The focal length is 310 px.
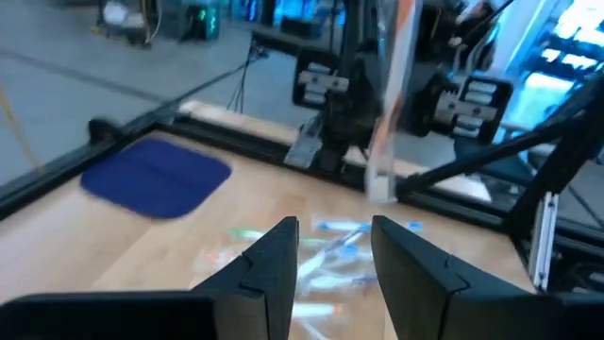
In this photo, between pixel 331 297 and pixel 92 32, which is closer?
pixel 331 297

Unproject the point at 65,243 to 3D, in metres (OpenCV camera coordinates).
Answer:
(-0.290, 0.085, 0.367)

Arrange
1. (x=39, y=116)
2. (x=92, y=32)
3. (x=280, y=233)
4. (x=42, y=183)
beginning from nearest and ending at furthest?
(x=280, y=233) → (x=42, y=183) → (x=39, y=116) → (x=92, y=32)

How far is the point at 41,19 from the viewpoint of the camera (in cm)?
390.5

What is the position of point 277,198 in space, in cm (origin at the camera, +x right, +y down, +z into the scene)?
(-4.5, 4.3, 51.5)

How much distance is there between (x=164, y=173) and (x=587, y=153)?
654 millimetres

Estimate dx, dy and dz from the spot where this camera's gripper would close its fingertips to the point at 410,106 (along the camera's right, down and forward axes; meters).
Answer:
(0.079, -0.075, 0.147)

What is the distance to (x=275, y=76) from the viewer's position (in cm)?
367.8

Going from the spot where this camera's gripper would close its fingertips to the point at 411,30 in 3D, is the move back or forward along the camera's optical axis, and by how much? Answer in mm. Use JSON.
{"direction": "forward", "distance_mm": 142}

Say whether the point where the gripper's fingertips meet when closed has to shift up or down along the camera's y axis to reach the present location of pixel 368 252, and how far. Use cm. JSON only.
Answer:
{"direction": "down", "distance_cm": 9.9}

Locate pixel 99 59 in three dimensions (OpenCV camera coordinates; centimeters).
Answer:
(-217.4, -119.9, 320.8)

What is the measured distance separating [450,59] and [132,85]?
3.19 meters

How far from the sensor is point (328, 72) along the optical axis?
0.943ft

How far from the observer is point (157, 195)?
46.3 cm

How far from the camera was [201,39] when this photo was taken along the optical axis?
454.4 centimetres

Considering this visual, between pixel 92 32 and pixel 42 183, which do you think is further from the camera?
pixel 92 32

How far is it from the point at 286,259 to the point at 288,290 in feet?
0.04

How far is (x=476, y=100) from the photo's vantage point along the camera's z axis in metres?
0.26

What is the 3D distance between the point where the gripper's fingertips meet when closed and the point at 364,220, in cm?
41.6

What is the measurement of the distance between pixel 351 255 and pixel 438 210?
0.732 feet

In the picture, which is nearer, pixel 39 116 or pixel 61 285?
pixel 61 285

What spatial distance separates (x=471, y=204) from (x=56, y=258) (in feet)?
2.15

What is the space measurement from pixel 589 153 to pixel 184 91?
304.2 cm

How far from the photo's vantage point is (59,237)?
371 mm

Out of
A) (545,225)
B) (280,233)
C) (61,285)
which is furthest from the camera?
(545,225)

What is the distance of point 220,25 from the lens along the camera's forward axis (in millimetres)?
4754

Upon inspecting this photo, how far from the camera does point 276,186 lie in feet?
1.78
